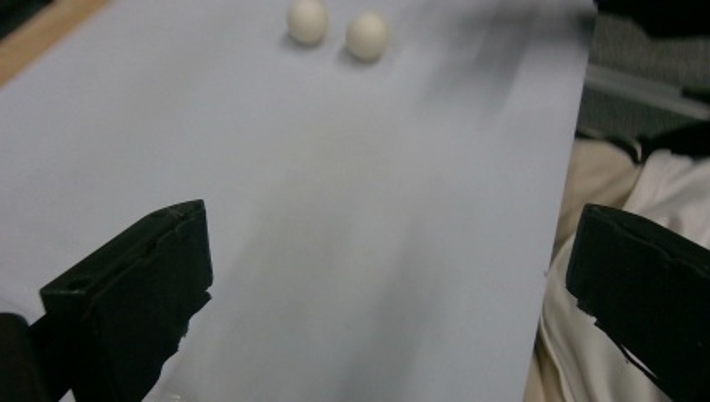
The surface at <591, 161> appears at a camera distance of 33.9 cm.
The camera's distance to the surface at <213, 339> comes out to 22.8 cm.
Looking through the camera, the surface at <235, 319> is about 23.3 cm away.
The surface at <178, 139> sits 30.7 cm from the camera.
